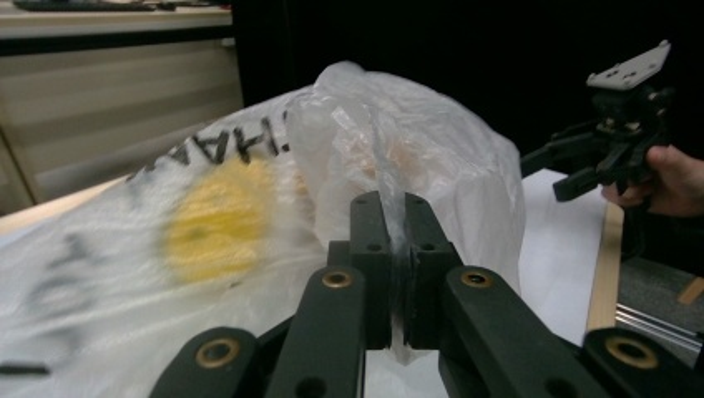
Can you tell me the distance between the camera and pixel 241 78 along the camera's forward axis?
4.735ft

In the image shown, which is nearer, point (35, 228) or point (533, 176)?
point (35, 228)

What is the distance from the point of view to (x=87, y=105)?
1.338 meters

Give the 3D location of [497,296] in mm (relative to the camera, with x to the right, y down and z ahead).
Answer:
(27, 18, 66)

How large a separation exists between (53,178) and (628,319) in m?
2.180

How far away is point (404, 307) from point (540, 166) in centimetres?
40.1

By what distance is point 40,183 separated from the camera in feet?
4.294

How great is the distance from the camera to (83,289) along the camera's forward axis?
291 millimetres

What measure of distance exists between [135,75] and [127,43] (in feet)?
1.682

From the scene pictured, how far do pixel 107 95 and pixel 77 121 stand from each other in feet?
0.483

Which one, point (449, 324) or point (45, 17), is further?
point (45, 17)

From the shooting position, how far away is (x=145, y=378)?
24.8 centimetres

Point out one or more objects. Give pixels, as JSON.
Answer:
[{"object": "bag", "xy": [251, 184]}]

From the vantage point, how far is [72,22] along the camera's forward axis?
117.2 centimetres

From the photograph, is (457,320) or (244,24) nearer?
(457,320)

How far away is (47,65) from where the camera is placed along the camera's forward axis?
120.7 centimetres

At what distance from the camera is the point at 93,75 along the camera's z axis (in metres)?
1.325

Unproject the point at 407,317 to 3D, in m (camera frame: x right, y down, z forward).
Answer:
(0.013, 0.028, 0.083)
